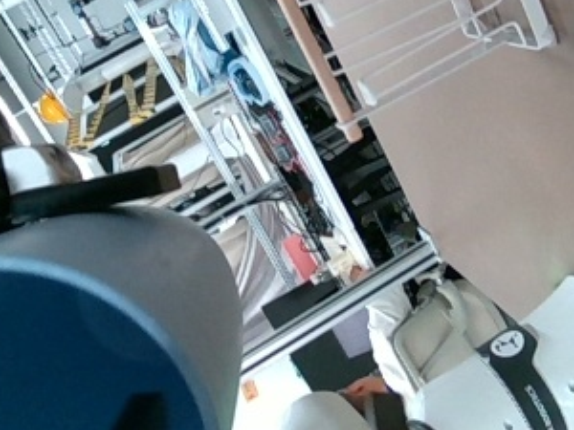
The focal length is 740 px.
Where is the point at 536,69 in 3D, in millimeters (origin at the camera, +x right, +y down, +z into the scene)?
(235, -137, 680)

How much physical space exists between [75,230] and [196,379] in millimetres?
51

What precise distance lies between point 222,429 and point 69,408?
3.01 inches

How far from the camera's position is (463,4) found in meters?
0.734

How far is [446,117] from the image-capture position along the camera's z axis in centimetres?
100.3

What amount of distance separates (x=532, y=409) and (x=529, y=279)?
1.006ft

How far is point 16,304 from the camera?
0.205 meters

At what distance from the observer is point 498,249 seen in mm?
1131

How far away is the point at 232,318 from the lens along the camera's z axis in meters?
0.193

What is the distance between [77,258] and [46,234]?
2.2 cm

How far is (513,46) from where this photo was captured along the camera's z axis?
69.5 cm

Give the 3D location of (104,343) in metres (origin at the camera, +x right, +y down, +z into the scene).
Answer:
(-0.052, 0.037, 0.218)

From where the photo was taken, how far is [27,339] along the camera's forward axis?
206mm

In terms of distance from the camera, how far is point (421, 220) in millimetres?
1544

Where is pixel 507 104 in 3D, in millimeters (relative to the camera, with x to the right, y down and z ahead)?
(239, -120, 785)

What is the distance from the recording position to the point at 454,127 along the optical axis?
3.273 ft
